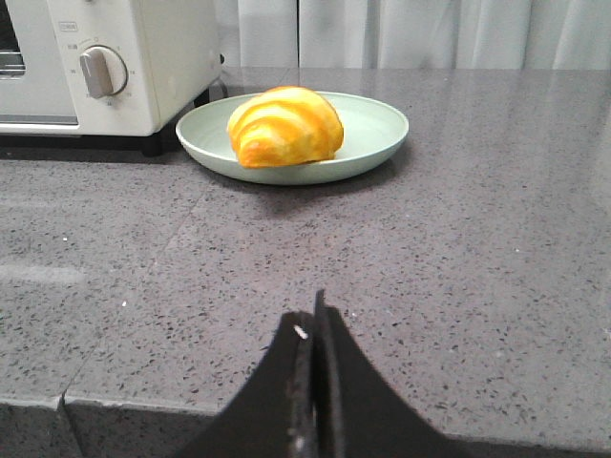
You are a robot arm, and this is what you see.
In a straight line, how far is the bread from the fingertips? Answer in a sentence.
From the end effector fingertips to the bread it is 20.4 centimetres.
